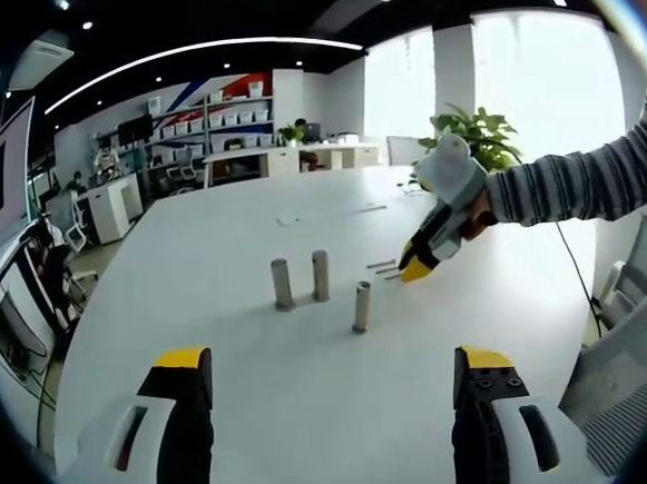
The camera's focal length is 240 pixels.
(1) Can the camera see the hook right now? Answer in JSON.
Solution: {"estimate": false}
(2) From where this photo was taken, how far away is the metal pins at <320, 276>? Measure in centimeters. Answer in JSON.
Solution: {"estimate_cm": 28.3}
